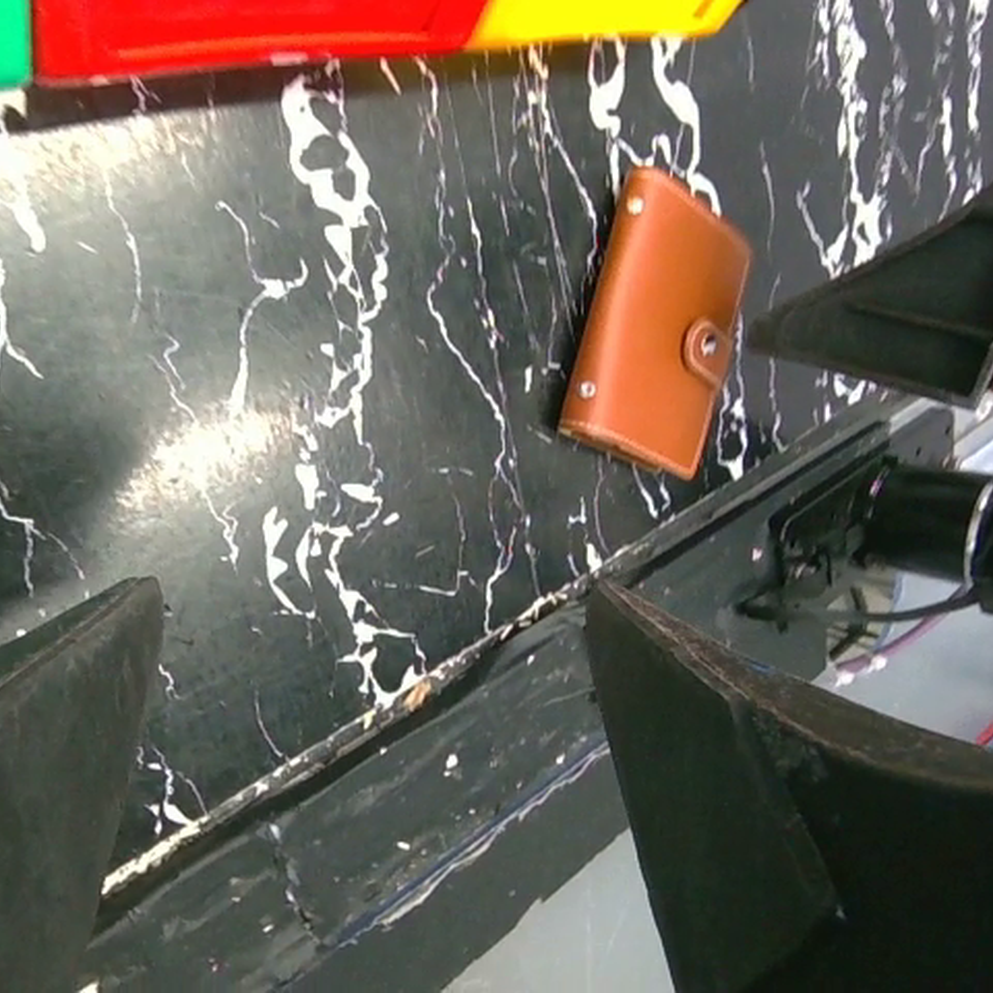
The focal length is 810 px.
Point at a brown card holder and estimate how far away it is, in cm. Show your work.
Location: (656, 342)
Edges: (627, 457), (697, 200)
Apparent span = √((697 − 627)² + (457 − 200)²) = 266 px
Actual span ≈ 10.5 cm
Distance = focal length × actual span ÷ apparent span = 810 × 10.5 ÷ 266 = 32.0 cm
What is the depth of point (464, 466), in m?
0.29
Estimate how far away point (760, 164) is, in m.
0.36
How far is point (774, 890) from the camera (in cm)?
8.0
